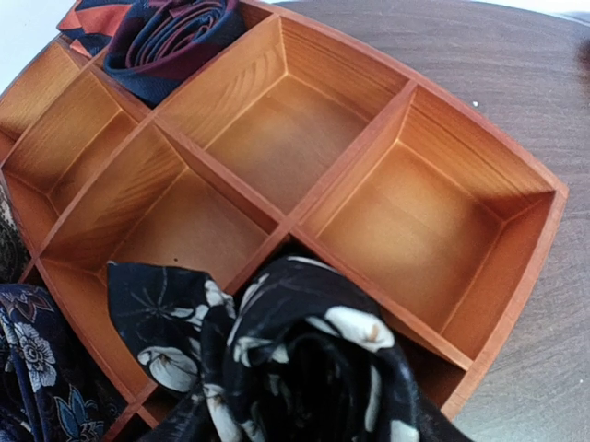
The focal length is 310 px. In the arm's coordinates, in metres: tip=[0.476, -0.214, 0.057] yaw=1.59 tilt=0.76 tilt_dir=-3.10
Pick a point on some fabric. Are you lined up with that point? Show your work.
Fabric: at (58, 398)
Going straight down, the gripper lands at: (306, 388)
Error right in the image ≈ -0.090 m
Error up in the image ≈ -0.014 m
Image right, in the arm's axes = (cos(yaw), sin(yaw)) = (cos(1.59), sin(1.59)) = (-0.019, 1.000)
Image up, in the arm's axes = (-sin(yaw), cos(yaw)) = (-1.000, -0.019)
Move = error right · image right + error up · image up = -0.090 · (-0.019, 1.000) + (-0.014) · (-1.000, -0.019) = (0.016, -0.090) m
Target = tip + move = (0.476, -0.214) + (0.016, -0.090) = (0.492, -0.304) m
Length of the move = √(0.016² + (-0.090)²) = 0.091 m
Lined up (within 0.02 m)? 0.091 ≥ 0.02, so no
